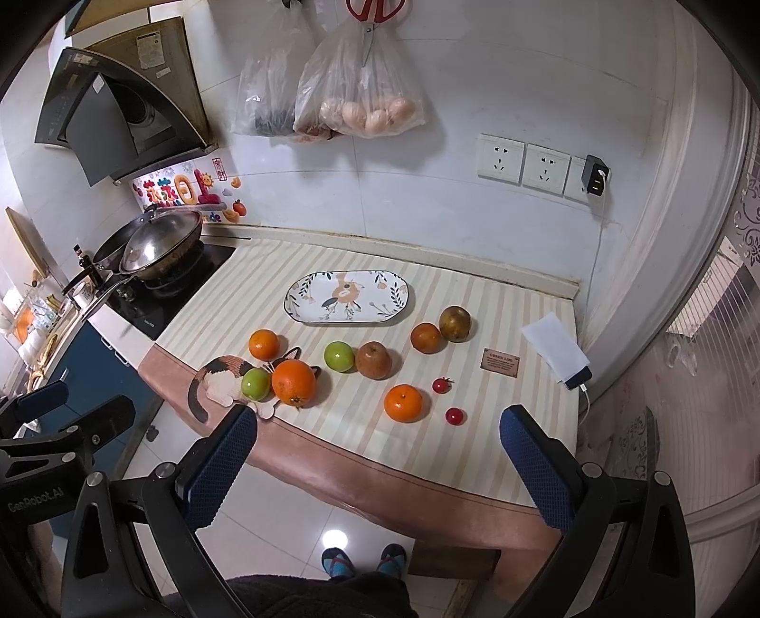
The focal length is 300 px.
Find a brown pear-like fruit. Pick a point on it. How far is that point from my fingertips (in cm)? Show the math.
Where the fingertips would meet: pixel (379, 403), depth ≈ 12.9 cm
Brown pear-like fruit: pixel (373, 359), depth ≈ 48.7 cm
Forward = object depth - fingertip depth = 48.7 - 12.9 = 35.8 cm
Right of the fingertips ≈ -0.6 cm
Down from the fingertips ≈ 2.5 cm
Distance = √(forward² + right² + down²) = √(35.8² + (-0.6)² + 2.5²) = 35.9 cm
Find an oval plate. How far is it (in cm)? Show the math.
Position in the image: (304, 312)
Edge pixels: (284, 298), (410, 297)
Span in pixels = √((410 - 284)² + (298 - 297)²) = 126 px
True span ≈ 28.1 cm
Depth = focal length · true span / span in pixels = 300 · 28.1 / 126 = 66.9 cm
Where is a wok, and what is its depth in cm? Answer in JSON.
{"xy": [161, 247], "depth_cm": 64.7}
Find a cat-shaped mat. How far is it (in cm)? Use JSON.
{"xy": [216, 380], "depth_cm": 54.6}
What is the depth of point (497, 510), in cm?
35.2
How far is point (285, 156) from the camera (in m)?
0.625
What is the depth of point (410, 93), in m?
0.382
